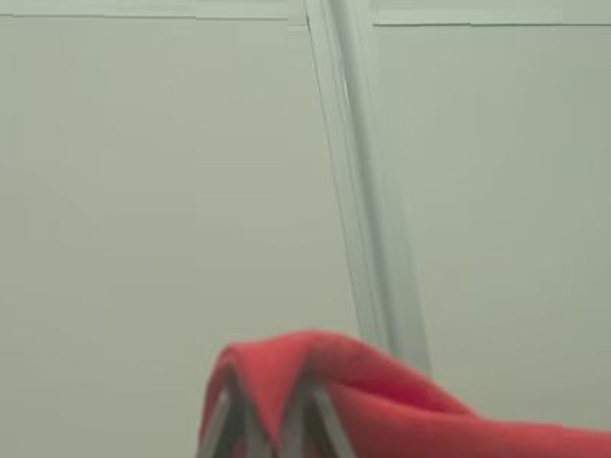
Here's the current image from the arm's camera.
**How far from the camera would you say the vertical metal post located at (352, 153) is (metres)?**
0.713m

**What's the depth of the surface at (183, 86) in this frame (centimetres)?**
69.5cm

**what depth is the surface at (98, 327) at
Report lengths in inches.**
23.9in

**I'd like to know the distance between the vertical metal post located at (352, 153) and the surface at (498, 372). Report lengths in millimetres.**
261mm

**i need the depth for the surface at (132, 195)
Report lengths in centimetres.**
65.0cm

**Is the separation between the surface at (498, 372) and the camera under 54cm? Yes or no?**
no

